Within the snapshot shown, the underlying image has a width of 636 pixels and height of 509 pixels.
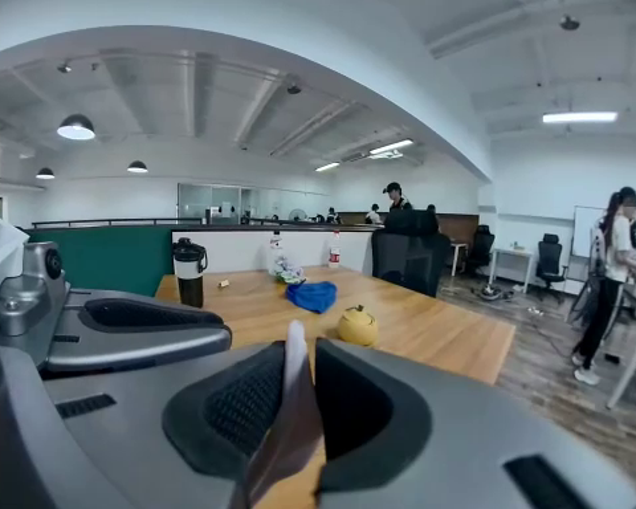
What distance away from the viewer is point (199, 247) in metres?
0.512

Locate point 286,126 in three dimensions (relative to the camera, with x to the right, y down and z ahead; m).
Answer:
(-0.726, -3.153, 4.320)

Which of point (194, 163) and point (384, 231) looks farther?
point (194, 163)

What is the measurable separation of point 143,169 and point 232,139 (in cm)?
253.9

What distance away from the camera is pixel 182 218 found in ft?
15.669

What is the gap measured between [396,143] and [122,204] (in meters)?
7.084

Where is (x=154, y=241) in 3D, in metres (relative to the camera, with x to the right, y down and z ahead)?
(-0.736, -0.050, 0.730)

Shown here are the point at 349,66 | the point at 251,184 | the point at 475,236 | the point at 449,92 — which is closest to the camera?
the point at 349,66

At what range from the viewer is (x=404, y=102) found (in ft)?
5.076

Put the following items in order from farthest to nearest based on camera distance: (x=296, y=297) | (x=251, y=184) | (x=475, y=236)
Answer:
1. (x=251, y=184)
2. (x=475, y=236)
3. (x=296, y=297)

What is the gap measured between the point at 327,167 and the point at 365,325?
5847mm

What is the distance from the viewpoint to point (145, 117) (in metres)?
3.001

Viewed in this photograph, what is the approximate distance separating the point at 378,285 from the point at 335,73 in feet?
4.804

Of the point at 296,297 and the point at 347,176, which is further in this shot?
the point at 347,176

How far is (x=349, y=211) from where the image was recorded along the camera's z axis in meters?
5.740

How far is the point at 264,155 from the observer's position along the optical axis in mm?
5449

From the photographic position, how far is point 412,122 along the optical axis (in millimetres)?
1756

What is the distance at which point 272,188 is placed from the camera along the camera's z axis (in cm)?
558.9

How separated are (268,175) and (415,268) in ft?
17.704

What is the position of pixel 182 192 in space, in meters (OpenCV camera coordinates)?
(-3.733, -1.687, 4.619)

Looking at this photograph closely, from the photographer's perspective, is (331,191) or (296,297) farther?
(331,191)

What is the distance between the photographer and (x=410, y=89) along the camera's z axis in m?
1.576

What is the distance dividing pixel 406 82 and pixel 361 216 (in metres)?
4.270
